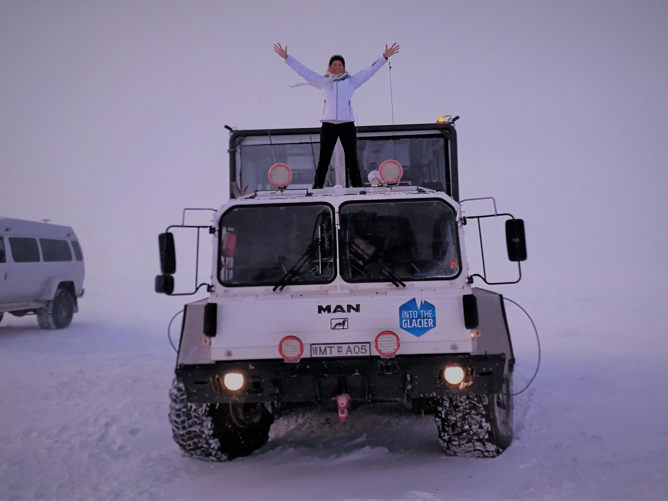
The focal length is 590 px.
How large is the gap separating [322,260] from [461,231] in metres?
1.24

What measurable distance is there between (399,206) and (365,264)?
1.96 ft

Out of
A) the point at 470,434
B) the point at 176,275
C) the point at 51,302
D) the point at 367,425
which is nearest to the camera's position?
the point at 470,434

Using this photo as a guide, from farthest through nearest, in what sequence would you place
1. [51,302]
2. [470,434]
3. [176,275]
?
[176,275] > [51,302] > [470,434]

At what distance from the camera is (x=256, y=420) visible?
18.0 feet

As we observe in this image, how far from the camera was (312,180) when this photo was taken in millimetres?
7075

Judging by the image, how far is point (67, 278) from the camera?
15247 mm

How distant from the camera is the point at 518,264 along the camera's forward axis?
556cm

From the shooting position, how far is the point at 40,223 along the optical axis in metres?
14.7

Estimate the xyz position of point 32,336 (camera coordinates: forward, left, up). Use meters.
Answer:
(13.85, 7.04, -2.00)

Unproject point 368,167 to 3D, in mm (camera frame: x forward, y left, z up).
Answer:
(6994, -406, 986)

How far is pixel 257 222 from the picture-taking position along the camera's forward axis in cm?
511

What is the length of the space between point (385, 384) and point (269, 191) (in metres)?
2.10

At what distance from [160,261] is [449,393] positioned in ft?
8.80

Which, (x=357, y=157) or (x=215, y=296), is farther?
(x=357, y=157)

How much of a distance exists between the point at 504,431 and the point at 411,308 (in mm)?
1436

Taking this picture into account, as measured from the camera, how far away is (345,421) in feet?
21.0

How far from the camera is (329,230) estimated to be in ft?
16.5

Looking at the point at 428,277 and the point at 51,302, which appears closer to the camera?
the point at 428,277

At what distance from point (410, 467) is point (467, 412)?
64 cm

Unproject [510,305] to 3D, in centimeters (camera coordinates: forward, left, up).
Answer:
(2143, -646, -200)

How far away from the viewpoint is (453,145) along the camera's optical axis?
22.3 ft

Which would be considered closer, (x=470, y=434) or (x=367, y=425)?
(x=470, y=434)
